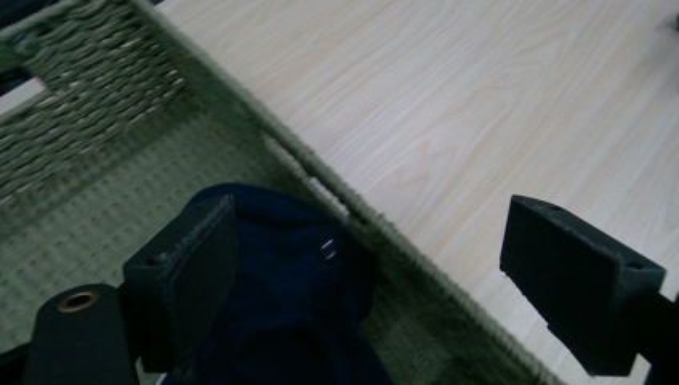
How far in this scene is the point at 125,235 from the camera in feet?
0.92

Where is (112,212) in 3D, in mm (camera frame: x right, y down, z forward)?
(-189, 16, 287)

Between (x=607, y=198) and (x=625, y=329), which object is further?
(x=607, y=198)

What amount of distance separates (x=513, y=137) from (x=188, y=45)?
27.3 centimetres

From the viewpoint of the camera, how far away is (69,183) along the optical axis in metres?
0.30

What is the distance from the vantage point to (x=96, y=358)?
48 mm

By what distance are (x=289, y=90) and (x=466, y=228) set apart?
209 mm

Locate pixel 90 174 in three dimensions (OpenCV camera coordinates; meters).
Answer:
(-0.219, -0.016, 0.303)

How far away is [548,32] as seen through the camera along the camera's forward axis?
0.37 m

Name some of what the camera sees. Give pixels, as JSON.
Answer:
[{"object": "dark blue cloth", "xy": [297, 305]}]

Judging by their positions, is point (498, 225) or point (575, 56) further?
point (575, 56)

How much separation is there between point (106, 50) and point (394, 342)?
303 millimetres

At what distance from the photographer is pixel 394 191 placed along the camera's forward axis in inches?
11.60

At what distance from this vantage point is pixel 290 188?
0.941 ft

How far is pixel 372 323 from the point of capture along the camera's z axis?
9.67 inches

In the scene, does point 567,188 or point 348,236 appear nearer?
point 348,236

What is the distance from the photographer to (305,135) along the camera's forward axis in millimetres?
320

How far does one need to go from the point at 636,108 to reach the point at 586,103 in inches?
1.77
